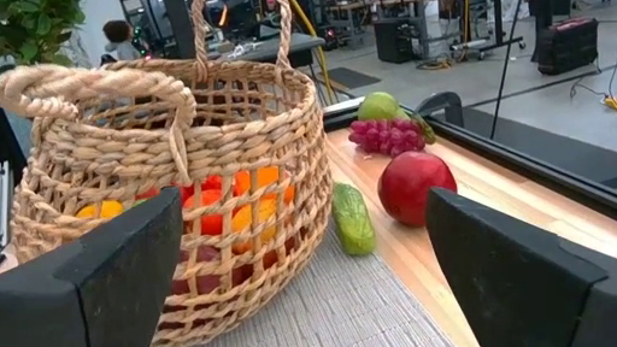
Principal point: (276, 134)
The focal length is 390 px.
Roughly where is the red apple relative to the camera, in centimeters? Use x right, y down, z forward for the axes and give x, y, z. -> (14.7, 5.5, 40.5)
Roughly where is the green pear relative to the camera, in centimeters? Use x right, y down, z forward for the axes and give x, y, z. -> (17.9, -4.8, 66.4)
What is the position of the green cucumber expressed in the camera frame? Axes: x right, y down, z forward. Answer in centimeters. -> (8.1, 8.6, 40.8)
